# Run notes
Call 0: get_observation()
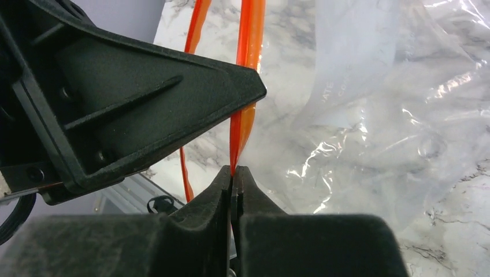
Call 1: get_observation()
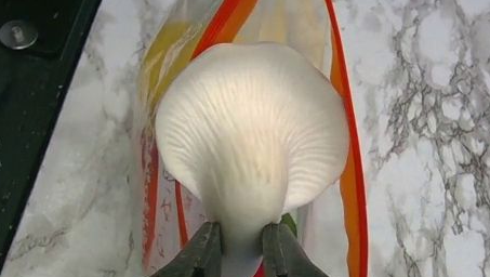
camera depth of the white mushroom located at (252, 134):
141 millimetres
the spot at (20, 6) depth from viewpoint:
420 millimetres
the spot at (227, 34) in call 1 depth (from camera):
154 millimetres
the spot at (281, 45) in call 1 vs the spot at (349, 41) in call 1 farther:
The spot at (349, 41) in call 1
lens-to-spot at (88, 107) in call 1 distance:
391 millimetres
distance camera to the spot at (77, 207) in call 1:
348 millimetres
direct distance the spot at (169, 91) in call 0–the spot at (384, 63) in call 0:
263 millimetres
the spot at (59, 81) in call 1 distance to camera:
398 millimetres
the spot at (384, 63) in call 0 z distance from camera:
278 millimetres
